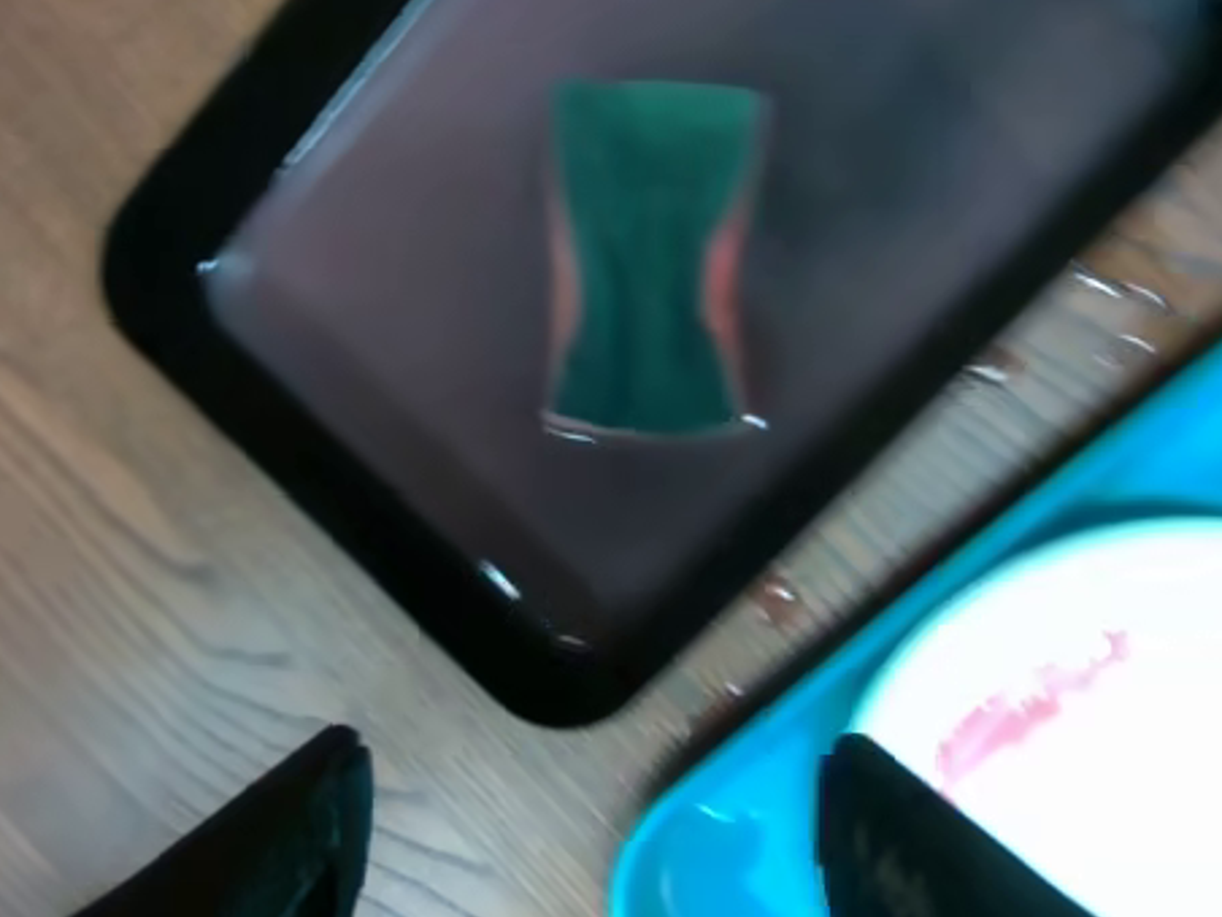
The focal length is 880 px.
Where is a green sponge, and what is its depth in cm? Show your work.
Location: (652, 261)
Edges: (658, 82), (658, 434)
Apparent span = 434 - 82 = 352 px
Physical span ≈ 8.9 cm
Depth = focal length × physical span / apparent span = 880 × 8.9 / 352 = 22.2 cm
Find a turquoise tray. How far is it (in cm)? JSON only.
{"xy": [755, 815], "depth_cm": 26.8}
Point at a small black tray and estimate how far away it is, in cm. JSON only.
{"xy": [269, 436], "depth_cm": 24.4}
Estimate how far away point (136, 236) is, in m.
0.233
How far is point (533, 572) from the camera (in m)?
0.267
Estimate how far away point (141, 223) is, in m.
0.232
